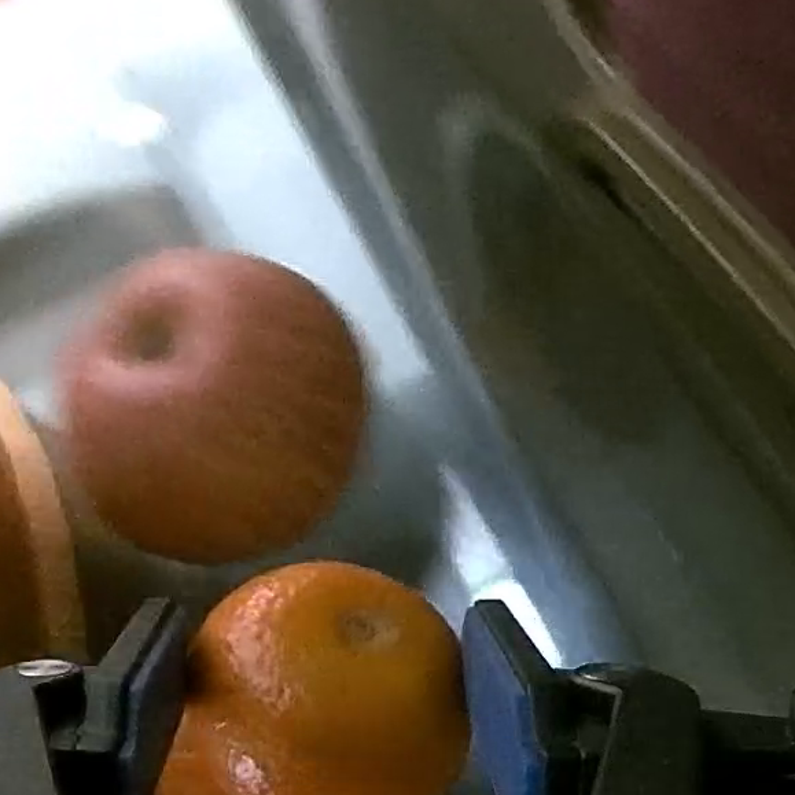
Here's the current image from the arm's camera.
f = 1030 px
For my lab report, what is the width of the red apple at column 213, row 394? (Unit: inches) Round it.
3 in
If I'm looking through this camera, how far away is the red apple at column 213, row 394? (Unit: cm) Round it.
22 cm
